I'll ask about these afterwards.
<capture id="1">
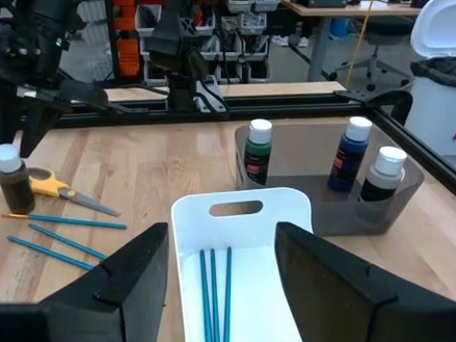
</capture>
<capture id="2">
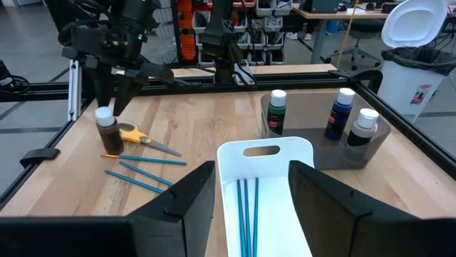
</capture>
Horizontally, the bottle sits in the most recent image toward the left.
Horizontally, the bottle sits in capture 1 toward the left.
